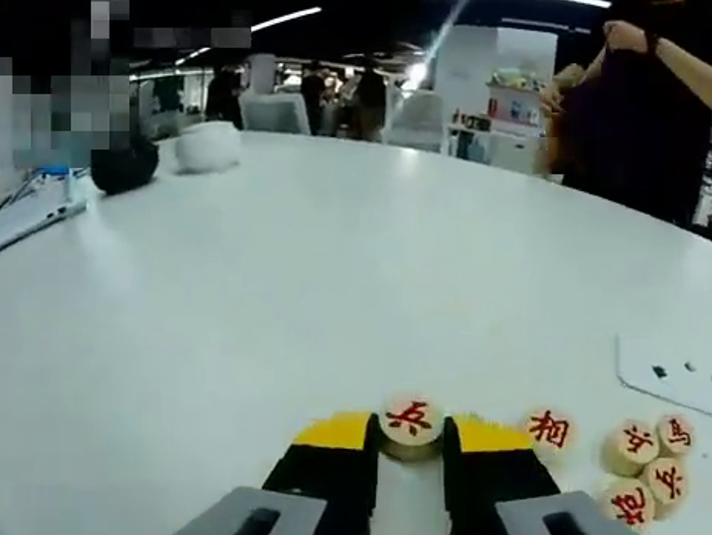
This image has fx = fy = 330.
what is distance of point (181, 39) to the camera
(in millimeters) 3765 mm
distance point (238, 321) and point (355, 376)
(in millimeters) 79 mm
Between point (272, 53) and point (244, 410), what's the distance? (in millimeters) 5450 mm
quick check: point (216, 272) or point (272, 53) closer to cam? point (216, 272)
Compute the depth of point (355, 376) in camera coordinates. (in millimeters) 149 mm
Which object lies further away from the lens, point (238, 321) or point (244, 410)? point (238, 321)
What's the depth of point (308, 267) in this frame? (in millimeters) 242 mm
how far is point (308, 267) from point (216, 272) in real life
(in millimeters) 72 mm
